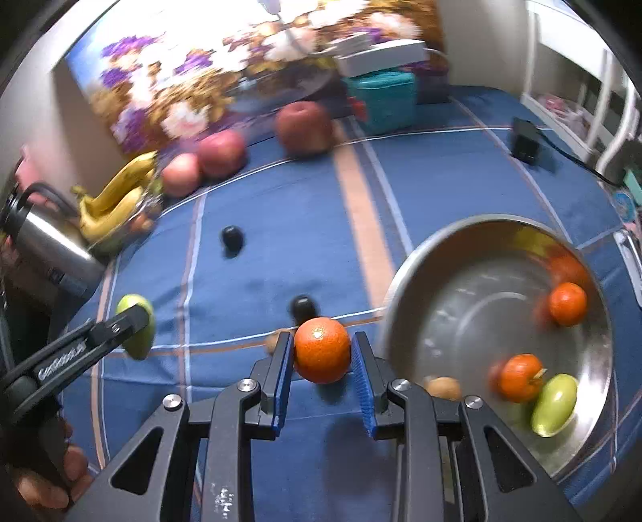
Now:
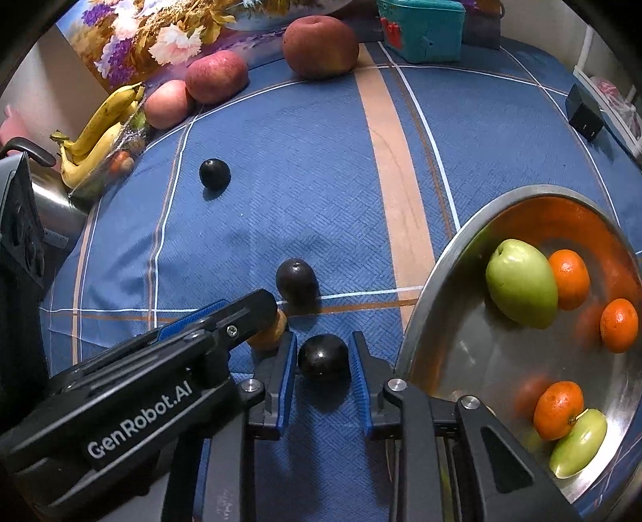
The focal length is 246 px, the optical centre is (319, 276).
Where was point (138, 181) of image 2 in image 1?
[158, 241]
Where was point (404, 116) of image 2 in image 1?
[371, 183]
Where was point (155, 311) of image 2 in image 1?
[188, 346]
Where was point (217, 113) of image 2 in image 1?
[226, 186]
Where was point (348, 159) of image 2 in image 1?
[332, 222]
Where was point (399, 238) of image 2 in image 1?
[373, 274]
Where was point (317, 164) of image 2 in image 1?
[310, 228]
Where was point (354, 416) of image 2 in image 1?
[355, 405]
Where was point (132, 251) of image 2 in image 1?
[159, 299]
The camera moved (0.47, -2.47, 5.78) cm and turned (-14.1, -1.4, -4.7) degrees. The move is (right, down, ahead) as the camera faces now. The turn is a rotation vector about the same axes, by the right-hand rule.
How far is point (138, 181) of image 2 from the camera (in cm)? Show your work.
In image 1: (158, 241)
Lens distortion: too large to triangulate
Depth ≈ 23.0 cm
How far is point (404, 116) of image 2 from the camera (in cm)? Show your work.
In image 1: (371, 183)
Lens distortion: too large to triangulate
Depth ≈ 15.7 cm
